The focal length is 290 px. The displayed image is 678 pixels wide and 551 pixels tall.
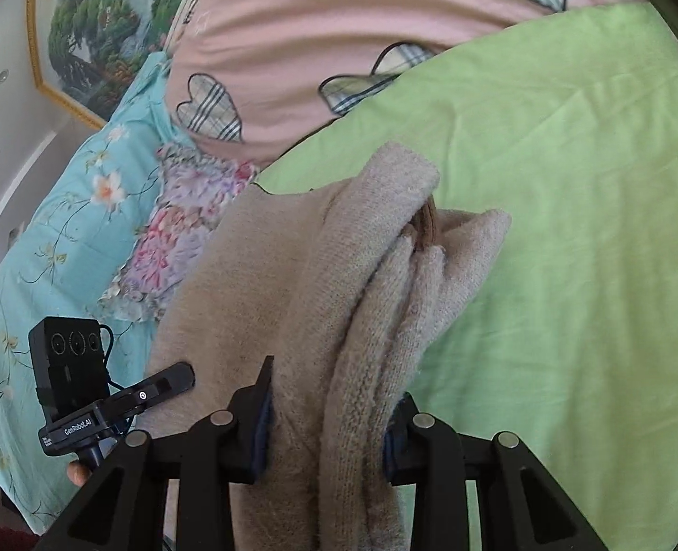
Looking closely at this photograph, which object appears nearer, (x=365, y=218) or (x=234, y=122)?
(x=365, y=218)

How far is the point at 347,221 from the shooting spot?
3.92 inches

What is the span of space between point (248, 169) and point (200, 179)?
121mm

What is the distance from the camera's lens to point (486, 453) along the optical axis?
64 millimetres

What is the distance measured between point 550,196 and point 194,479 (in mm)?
236

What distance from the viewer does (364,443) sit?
0.07 m

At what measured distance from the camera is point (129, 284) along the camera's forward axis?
52.7 cm

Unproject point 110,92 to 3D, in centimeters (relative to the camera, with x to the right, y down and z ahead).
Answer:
(-97.1, -82.6, 77.4)

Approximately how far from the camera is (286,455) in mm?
78

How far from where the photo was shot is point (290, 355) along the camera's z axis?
92 millimetres

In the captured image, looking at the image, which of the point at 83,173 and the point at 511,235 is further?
the point at 83,173

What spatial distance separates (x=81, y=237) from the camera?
1.473 feet

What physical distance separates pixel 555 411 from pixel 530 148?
0.19 m

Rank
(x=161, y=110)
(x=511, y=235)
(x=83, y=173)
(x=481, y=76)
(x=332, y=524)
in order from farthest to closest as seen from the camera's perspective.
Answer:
1. (x=161, y=110)
2. (x=83, y=173)
3. (x=481, y=76)
4. (x=511, y=235)
5. (x=332, y=524)

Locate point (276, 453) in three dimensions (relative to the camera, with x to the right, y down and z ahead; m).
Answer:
(-0.019, 0.057, 0.079)

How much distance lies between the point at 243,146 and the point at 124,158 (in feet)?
1.02

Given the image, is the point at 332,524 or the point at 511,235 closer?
the point at 332,524

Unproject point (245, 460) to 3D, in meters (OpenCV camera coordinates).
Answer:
(-0.024, 0.049, 0.063)

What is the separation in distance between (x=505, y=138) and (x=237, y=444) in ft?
0.88

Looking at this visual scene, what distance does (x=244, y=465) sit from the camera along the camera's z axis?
6.1 centimetres

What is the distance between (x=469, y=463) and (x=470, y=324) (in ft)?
0.38

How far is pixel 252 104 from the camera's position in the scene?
441 mm

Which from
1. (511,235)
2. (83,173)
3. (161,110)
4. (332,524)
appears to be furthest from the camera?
(161,110)
